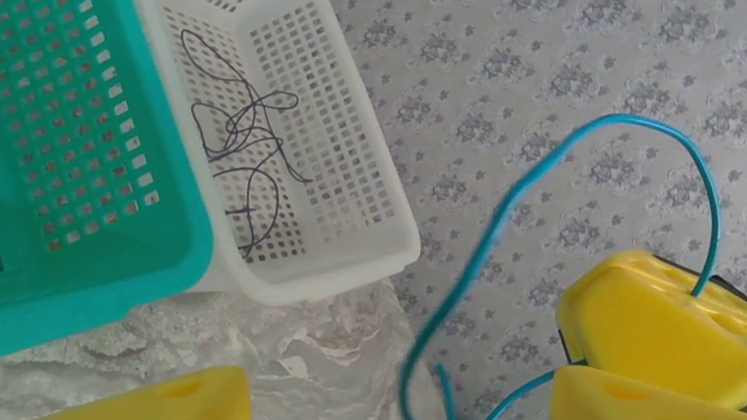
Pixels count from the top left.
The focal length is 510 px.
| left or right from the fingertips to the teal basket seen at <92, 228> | Left. |
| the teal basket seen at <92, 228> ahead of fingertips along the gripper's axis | 172 mm. |
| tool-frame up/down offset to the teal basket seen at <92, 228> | Down by 59 mm. |
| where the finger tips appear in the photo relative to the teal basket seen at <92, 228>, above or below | Below. |
